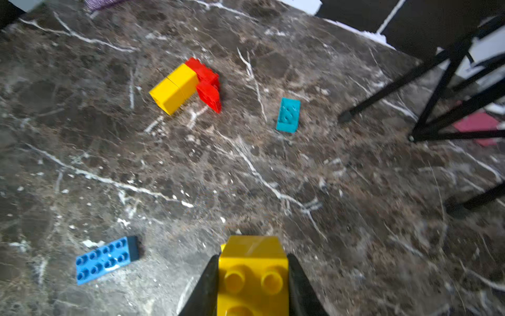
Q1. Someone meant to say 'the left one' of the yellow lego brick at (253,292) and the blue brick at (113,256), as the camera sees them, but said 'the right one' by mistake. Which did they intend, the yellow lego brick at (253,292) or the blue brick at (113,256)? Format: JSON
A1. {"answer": "the blue brick"}

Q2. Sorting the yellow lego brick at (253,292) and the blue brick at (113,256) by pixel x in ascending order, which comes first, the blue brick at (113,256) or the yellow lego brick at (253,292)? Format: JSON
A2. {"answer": "the blue brick"}

